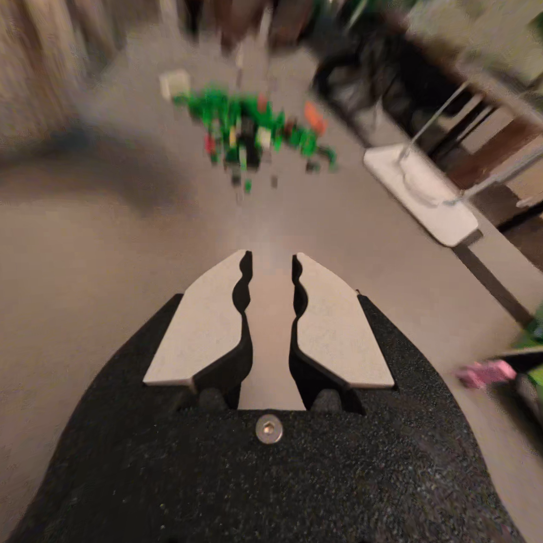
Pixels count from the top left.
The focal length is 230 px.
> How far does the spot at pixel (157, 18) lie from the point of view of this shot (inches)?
6.8 in
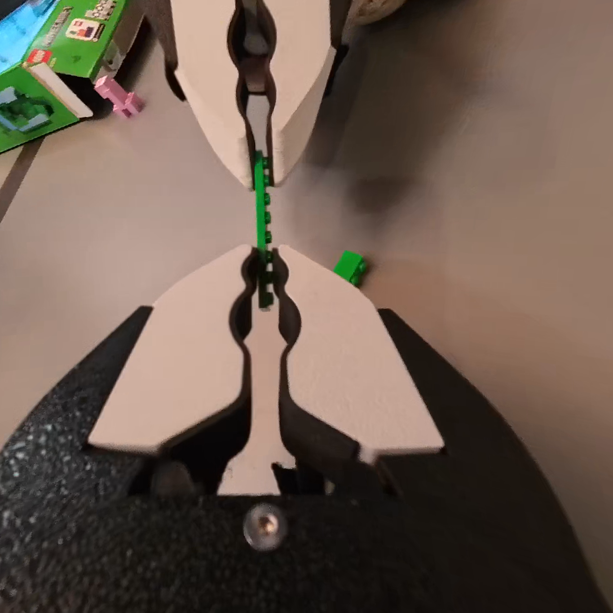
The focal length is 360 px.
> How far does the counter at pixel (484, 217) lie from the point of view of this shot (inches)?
6.7 in
